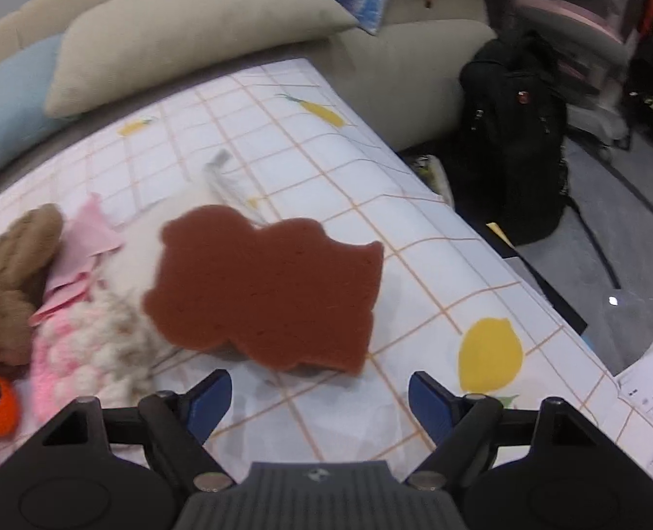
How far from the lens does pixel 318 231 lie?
0.601ft

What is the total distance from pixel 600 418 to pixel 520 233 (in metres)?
0.646

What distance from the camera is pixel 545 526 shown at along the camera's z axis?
0.038 m

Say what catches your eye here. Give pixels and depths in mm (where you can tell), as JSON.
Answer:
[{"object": "checked cloth", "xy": [376, 157]}, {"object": "flat brown sponge", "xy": [269, 293], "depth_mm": 177}, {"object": "black backpack", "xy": [517, 157], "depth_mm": 611}, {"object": "orange pompom", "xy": [1, 410]}]

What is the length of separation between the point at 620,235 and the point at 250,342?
107.0cm

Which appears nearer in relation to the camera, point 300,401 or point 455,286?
point 300,401

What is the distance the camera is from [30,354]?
18.3 centimetres

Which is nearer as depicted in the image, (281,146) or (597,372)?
(597,372)

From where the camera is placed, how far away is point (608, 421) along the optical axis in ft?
0.559

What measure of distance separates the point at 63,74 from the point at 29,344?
0.414 metres

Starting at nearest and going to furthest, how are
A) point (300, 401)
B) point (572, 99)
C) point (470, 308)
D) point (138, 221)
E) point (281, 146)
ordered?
point (300, 401)
point (470, 308)
point (138, 221)
point (281, 146)
point (572, 99)

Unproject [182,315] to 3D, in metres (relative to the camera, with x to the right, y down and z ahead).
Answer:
(-0.075, 0.026, 0.179)

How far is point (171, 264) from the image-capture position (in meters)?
0.186

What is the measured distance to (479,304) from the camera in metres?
0.214

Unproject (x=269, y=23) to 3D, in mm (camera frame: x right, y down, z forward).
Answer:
(-80, -348, 436)

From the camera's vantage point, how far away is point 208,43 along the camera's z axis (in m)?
0.418

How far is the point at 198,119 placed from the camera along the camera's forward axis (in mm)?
371

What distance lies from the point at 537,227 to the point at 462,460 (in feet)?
2.748
